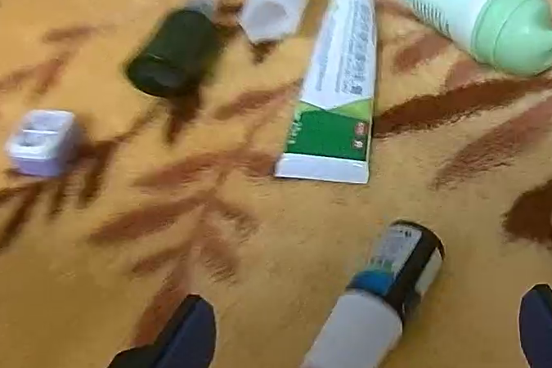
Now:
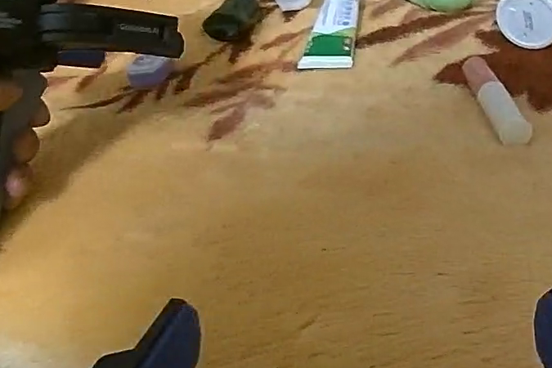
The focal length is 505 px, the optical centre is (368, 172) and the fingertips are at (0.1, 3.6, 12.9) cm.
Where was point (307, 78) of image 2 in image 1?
[292, 201]
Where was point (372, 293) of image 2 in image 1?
out of view
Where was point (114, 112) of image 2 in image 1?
out of view
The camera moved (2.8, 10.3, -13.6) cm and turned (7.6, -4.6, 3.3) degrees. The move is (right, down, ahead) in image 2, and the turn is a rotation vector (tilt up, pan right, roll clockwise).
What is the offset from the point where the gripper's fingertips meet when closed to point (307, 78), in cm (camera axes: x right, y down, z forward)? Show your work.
Match in image 1: (292, 201)
Lens distortion: small
With the camera's turn undone = (292, 201) rotated by (-7.6, 4.6, -3.3) degrees = (336, 272)
Parallax in y = 272 - 78 = 194 px
Pixels from centre = 272 - 172 = 100 px
Depth = (focal length * move down - pixels from centre * move ahead) / parallax = (505 * 10.3 - 100 * (-13.6)) / 194 = (5201.5 - (-1360)) / 194 = 6561.5 / 194 = 33.8 cm
Right of the camera: about -4.2 cm
Down from the camera: about -6.4 cm
From the fingertips = (right, down, depth) - fingertips = (-4.2, -6.4, 33.8) - (0.1, 3.6, 12.9) = (-4.3, -10.0, 20.9) cm
Between the fingers? no
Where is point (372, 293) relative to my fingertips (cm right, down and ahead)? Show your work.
Match in image 1: out of view, so can't triangulate
Estimated depth: about 16.2 cm
Right of the camera = (x - centre x) * depth / focal length = (372 - 368) * 16.2 / 505 = 0.1 cm
Down from the camera = (y - centre y) * depth / focal length = (293 - 172) * 16.2 / 505 = 3.9 cm
From the fingertips = (right, down, depth) - fingertips = (0.1, 3.9, 16.2) - (0.1, 3.6, 12.9) = (0.0, 0.3, 3.3) cm
Between the fingers? no
